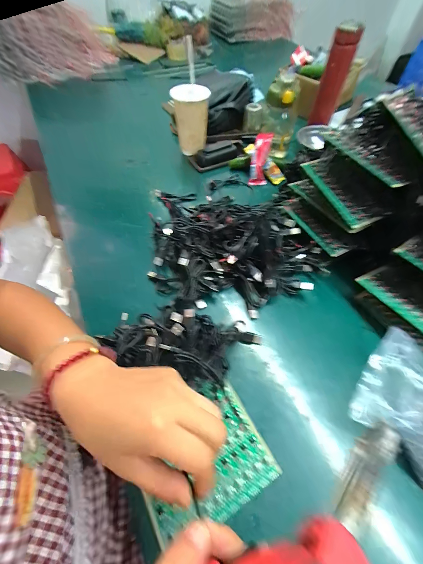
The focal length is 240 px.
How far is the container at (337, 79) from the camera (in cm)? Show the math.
Opposite edges: (352, 22), (315, 124)
Actual span ~ 28.9 cm
Span in the image = sqrt((352 - 315)**2 + (124 - 22)**2) = 109 px
Distance from the camera = focal length * actual span / span in the image = 240 * 28.9 / 109 = 63.6 cm
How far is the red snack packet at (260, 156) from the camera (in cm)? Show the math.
Opposite edges: (264, 133), (256, 186)
Actual span ~ 13.2 cm
Span in the image = sqrt((264 - 256)**2 + (186 - 133)**2) = 54 px
Distance from the camera = focal length * actual span / span in the image = 240 * 13.2 / 54 = 58.7 cm
